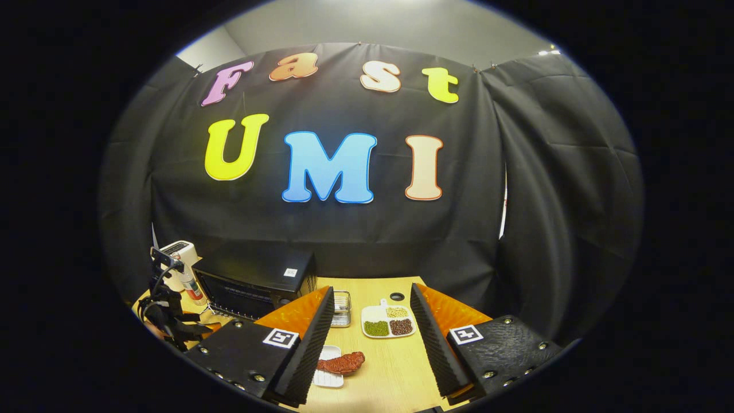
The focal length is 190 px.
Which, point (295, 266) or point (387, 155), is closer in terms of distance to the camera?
point (295, 266)

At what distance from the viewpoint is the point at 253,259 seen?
435mm

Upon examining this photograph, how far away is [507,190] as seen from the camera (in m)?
0.64

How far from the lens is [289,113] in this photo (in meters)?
0.57

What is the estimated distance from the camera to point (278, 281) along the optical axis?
0.36 metres

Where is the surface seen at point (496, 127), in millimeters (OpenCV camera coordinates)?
(615, -456, 630)

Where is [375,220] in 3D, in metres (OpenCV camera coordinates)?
(0.027, 0.041, 0.681)

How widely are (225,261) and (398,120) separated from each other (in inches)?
32.20

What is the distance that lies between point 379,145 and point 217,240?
81.0 cm

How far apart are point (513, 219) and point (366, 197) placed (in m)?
0.62

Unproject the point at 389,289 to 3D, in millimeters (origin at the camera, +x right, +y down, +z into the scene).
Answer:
(77, 328, 612)

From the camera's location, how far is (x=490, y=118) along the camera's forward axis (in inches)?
24.99

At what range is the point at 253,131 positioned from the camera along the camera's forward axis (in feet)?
1.79

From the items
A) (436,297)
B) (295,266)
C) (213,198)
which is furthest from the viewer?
(213,198)

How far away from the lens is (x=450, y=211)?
0.71m

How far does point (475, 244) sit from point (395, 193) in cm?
43.9

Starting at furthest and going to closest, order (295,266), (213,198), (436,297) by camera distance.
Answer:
(213,198) → (295,266) → (436,297)

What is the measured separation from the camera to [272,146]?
0.58 metres

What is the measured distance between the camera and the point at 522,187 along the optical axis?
1.785 feet

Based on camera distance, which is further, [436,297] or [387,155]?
[387,155]

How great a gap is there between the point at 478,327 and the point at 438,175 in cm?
70.4

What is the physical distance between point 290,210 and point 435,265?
25.07 inches

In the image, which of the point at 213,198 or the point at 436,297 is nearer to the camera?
the point at 436,297
